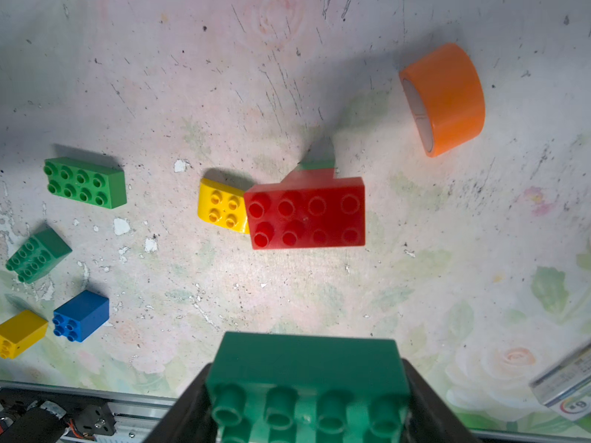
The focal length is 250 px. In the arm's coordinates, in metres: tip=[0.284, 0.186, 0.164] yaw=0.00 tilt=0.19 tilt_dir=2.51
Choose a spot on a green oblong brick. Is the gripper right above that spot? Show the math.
Green oblong brick: at (307, 364)
Going straight down, the gripper lands at: (301, 371)
Gap right in the image ≈ 0.003 m
Gap up in the image ≈ 0.013 m
Image right, in the arm's axes = (cos(yaw), sin(yaw)) = (cos(0.00), sin(0.00)) = (1.000, 0.000)
Image up, in the arm's axes = (-sin(yaw), cos(yaw)) = (0.000, 1.000)
Move = gap right × image right + gap up × image up = 0.003 × (1.000, 0.000) + 0.013 × (0.000, 1.000) = (0.003, 0.013) m
Goal = tip + move = (0.284, 0.186) + (0.003, 0.013) = (0.287, 0.199) m
Length of the move = √(0.003² + 0.013²) = 0.013 m
Lined up (within 0.02 m)? 0.013 < 0.02, so yes
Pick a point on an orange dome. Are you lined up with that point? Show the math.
Orange dome: at (441, 98)
Going straight down, the gripper lands at: (301, 371)
Gap right in the image ≈ 0.070 m
Gap up in the image ≈ 0.098 m
Image right, in the arm's axes = (cos(yaw), sin(yaw)) = (cos(0.00), sin(0.00)) = (1.000, 0.000)
Image up, in the arm's axes = (-sin(yaw), cos(yaw)) = (0.000, 1.000)
Move = gap right × image right + gap up × image up = 0.070 × (1.000, 0.000) + 0.098 × (0.000, 1.000) = (0.070, 0.098) m
Goal = tip + move = (0.284, 0.186) + (0.070, 0.098) = (0.354, 0.284) m
Length of the move = √(0.070² + 0.098²) = 0.120 m
Lined up (within 0.02 m)? 0.120 ≥ 0.02, so no
